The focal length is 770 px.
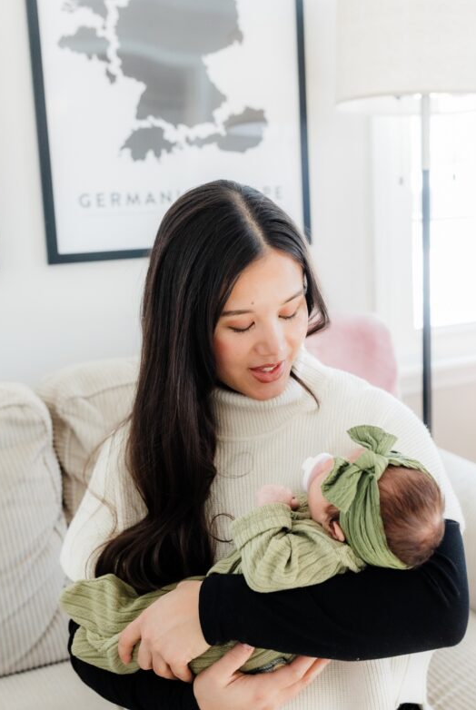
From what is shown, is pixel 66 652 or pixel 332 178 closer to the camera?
pixel 66 652

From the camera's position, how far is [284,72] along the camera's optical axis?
2.04 m

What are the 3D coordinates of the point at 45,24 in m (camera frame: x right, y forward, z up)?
(-0.44, 1.78, 0.75)

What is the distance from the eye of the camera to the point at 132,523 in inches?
42.6

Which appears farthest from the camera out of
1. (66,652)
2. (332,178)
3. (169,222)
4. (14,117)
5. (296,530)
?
(332,178)

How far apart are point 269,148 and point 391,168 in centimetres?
40

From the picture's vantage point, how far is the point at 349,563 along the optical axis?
2.67ft

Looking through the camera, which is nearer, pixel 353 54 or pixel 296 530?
pixel 296 530

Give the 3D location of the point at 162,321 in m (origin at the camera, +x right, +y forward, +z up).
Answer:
(-0.10, 0.99, 0.04)

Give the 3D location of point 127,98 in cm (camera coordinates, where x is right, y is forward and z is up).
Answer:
(-26, 187, 62)

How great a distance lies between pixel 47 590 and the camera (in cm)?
150

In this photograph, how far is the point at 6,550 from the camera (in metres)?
1.47

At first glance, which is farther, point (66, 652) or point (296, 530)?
point (66, 652)

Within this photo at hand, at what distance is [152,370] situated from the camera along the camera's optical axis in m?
1.01

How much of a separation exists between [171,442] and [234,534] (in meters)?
0.19

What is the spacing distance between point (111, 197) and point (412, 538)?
1346 millimetres

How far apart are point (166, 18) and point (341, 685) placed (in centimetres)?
156

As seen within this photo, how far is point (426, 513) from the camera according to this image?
776 millimetres

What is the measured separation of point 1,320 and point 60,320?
0.46ft

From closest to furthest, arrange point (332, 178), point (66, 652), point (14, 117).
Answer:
point (66, 652) → point (14, 117) → point (332, 178)

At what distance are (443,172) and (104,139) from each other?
1.08m

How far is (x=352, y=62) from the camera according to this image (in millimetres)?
1770

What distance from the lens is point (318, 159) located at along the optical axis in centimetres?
213
